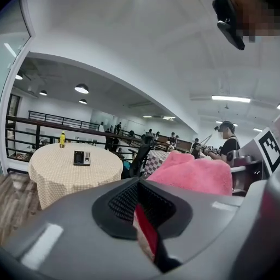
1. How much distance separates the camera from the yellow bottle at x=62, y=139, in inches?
around 35.4 inches
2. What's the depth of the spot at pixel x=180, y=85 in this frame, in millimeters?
around 3194 millimeters
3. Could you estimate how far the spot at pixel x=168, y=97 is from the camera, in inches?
around 111.1 inches
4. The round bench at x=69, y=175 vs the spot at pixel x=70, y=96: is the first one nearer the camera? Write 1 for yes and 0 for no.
1
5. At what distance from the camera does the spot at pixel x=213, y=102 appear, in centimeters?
around 352.0 centimeters
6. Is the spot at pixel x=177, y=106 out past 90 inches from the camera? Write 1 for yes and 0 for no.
1
